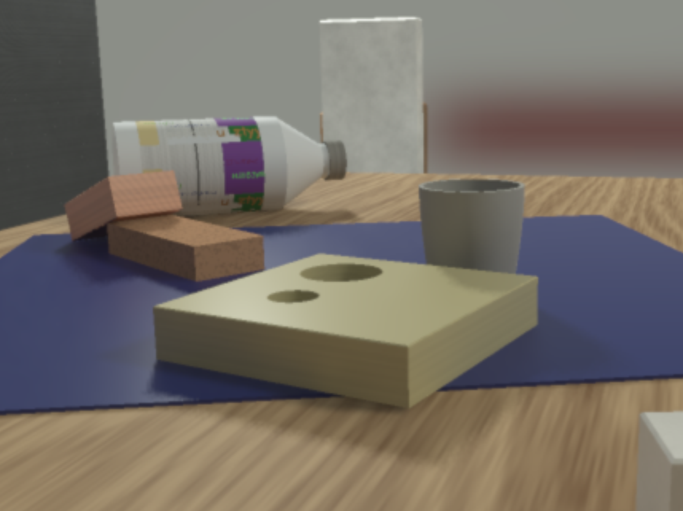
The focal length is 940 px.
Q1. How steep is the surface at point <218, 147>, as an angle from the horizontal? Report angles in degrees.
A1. 61

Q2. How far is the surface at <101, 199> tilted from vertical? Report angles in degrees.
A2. 0

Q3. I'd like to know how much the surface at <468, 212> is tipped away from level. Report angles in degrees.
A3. 87

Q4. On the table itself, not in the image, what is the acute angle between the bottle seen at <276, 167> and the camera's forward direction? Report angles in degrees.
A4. 74

